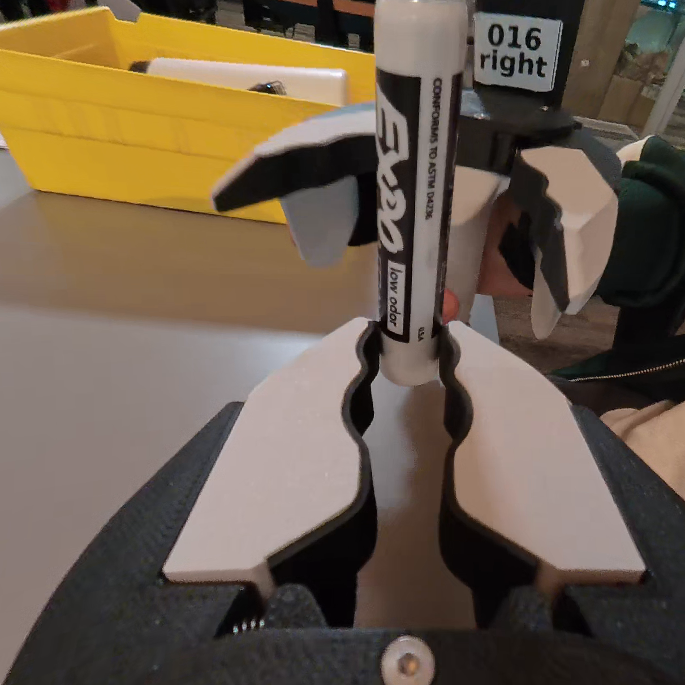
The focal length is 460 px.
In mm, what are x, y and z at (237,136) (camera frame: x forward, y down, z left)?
(353, -149, 69)

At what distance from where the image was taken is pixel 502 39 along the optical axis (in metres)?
0.20

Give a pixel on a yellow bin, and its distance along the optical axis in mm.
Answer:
(108, 142), 376 mm

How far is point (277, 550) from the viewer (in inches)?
2.65

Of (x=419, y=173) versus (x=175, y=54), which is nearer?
(x=419, y=173)

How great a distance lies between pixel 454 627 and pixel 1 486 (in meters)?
0.20

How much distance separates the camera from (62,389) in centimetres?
25.8

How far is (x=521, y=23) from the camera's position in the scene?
18.7cm

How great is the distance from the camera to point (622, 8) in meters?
3.22

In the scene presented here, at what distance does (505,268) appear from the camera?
0.22 meters

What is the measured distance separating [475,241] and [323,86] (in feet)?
1.10

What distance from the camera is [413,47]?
0.08 m

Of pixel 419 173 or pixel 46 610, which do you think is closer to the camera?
pixel 46 610

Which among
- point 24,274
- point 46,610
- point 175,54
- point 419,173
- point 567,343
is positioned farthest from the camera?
point 567,343

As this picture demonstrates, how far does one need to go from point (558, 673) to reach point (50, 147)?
17.82 inches

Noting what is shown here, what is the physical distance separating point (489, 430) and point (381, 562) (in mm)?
129

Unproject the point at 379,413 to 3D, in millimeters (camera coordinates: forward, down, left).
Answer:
(249, 39, -24)

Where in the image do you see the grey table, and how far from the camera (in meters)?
(50, 343), 0.284 meters

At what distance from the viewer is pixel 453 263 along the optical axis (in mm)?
185
